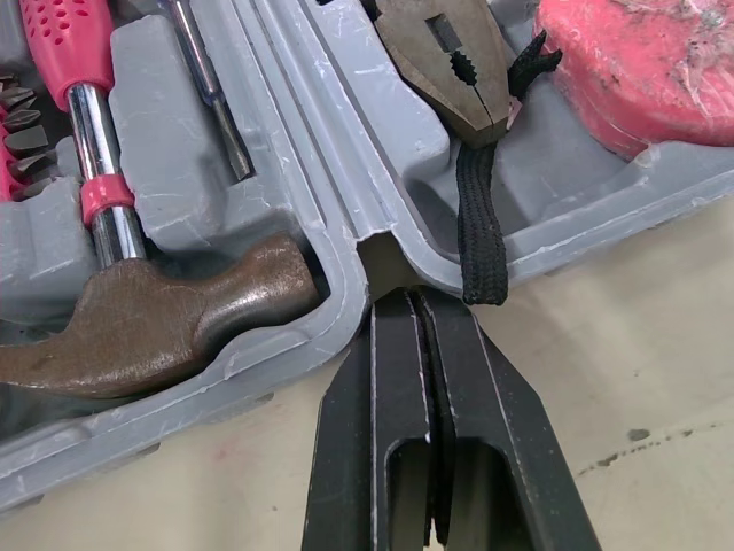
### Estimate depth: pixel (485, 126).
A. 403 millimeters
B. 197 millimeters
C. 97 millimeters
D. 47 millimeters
C.

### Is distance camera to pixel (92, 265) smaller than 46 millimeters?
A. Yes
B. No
B.

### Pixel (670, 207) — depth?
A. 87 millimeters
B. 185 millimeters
A.

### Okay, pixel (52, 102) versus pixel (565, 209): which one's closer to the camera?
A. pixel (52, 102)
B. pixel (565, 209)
B.

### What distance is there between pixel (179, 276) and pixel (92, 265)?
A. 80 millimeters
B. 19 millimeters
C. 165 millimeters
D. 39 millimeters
B.

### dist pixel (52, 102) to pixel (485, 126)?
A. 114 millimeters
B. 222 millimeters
A.

